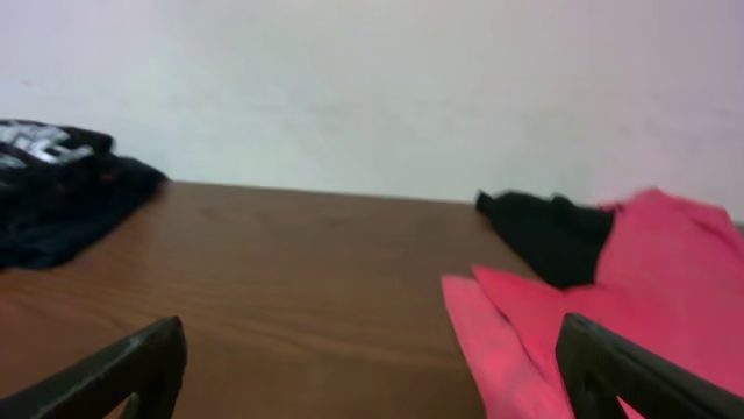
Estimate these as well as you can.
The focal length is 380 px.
- how far from the red cloth at pixel 665,295 are the gripper tips right now
- Roughly 0.410 metres
